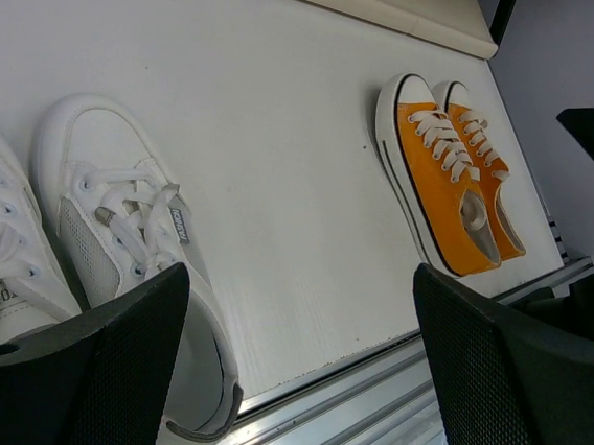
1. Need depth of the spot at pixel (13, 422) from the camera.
About 62 mm.
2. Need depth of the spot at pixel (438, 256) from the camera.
About 449 mm.
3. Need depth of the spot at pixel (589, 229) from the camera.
About 726 mm.
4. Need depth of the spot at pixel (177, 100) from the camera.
About 350 mm.
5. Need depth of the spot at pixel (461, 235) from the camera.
About 436 mm.
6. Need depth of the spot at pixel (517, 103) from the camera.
About 784 mm.
